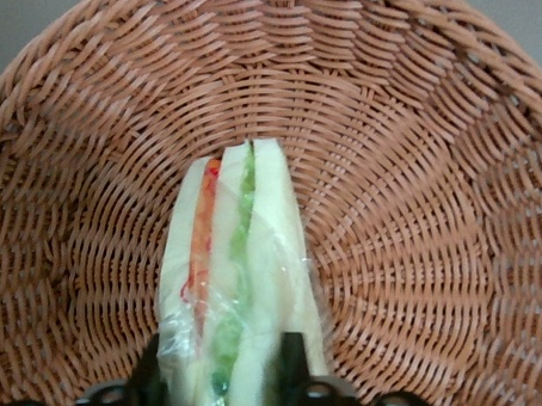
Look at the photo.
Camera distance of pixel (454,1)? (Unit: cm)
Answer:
18.4 cm
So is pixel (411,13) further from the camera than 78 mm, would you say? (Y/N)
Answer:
Y
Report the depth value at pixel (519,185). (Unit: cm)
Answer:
20.1 cm
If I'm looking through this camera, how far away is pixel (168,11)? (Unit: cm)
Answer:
20.6 cm
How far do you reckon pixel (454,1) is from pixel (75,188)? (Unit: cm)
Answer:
19.8 cm
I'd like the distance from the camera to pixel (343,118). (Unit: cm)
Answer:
22.9 cm
